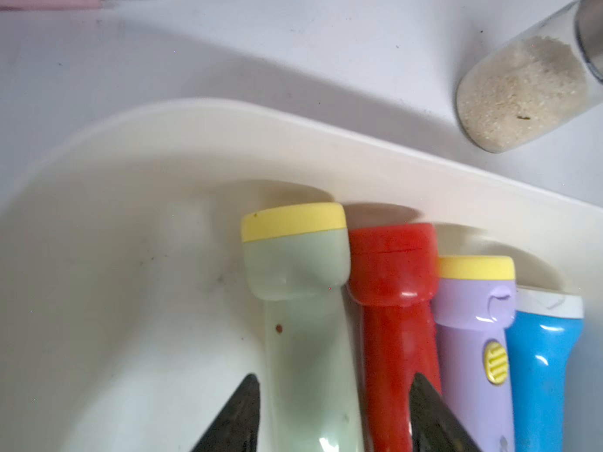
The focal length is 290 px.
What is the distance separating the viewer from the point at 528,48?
0.490 feet

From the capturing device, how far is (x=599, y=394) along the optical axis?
0.14 m

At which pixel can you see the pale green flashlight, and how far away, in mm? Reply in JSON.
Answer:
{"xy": [301, 326], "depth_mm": 114}

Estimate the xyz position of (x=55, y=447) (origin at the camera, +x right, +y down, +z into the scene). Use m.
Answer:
(-0.090, 0.077, 0.122)

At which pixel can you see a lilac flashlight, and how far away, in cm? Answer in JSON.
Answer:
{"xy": [473, 326], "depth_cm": 13.1}

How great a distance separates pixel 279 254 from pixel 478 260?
0.307 feet

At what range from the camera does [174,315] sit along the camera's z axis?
0.14m

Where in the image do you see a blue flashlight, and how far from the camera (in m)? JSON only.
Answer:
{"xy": [545, 362], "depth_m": 0.142}

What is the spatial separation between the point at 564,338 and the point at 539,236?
5.2 centimetres

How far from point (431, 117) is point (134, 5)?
177mm

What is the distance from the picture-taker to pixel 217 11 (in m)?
0.16

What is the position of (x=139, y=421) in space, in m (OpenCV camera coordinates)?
(-0.065, 0.074, 0.129)

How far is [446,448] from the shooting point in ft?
0.21

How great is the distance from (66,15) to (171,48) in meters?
0.04

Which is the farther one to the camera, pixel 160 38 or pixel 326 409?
pixel 160 38

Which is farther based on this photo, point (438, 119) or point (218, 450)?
point (438, 119)

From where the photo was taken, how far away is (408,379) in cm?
12.4

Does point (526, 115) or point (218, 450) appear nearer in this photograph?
point (218, 450)

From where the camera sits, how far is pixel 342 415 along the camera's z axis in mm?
114

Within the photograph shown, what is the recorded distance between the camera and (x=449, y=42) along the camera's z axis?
20.6 centimetres
